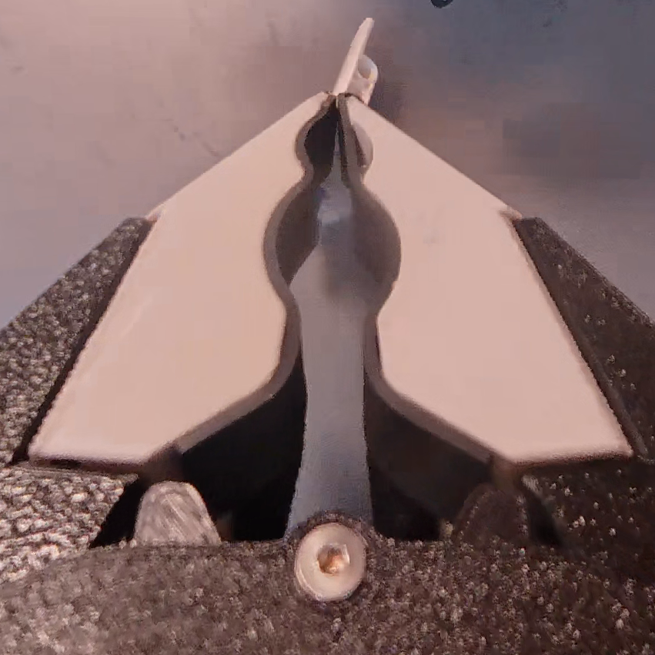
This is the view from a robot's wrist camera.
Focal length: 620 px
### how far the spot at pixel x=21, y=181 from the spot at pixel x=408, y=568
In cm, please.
About 16.1 centimetres.

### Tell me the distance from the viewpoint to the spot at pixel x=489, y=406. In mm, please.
About 73 millimetres.

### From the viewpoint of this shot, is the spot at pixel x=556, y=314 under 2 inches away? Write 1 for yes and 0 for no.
0

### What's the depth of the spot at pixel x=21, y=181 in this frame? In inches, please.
About 6.9 inches.

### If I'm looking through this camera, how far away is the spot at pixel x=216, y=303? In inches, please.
About 3.3 inches.

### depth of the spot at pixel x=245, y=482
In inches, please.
About 3.1 inches.

